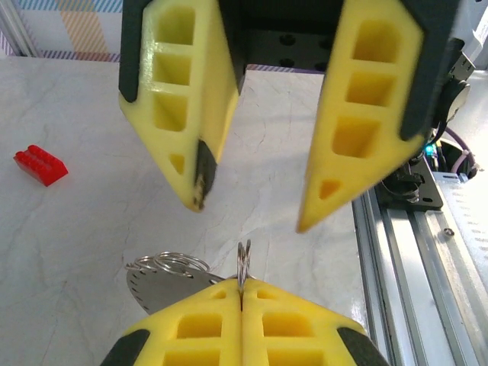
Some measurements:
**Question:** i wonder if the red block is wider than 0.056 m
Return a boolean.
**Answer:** false

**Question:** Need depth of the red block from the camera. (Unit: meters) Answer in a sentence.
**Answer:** The distance from the camera to the red block comes out to 0.372 m.

